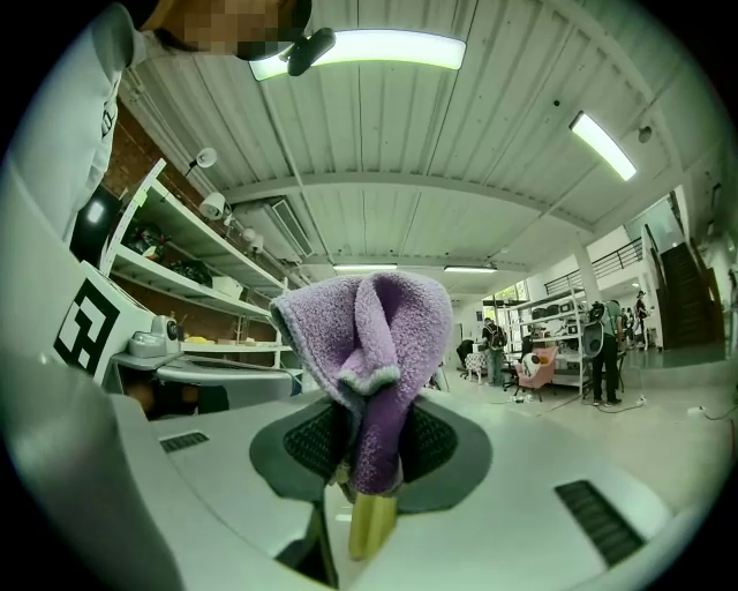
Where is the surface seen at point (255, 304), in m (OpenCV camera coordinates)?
(-1.914, 0.114, 2.452)

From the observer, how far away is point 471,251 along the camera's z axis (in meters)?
3.41

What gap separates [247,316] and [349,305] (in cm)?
292.1

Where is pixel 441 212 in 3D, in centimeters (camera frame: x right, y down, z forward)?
(100.9, -128.6, 240.7)

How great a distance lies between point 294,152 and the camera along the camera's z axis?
1.46 m

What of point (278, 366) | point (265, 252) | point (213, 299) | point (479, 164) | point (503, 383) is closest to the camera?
point (213, 299)

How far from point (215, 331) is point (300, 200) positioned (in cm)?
206.2

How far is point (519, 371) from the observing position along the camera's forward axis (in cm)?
269.0

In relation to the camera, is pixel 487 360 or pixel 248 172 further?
pixel 487 360

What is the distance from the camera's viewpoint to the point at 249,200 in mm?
1839

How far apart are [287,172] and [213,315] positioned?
195.5 centimetres

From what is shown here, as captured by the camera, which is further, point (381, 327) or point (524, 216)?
point (524, 216)

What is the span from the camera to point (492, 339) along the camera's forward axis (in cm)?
367.5

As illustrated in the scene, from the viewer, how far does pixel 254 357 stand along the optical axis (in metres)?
2.37

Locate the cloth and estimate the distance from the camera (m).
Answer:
(370, 351), 0.084 m

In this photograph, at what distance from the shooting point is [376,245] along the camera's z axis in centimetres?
336.2

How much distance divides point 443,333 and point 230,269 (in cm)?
240.2

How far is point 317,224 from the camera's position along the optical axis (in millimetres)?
2465
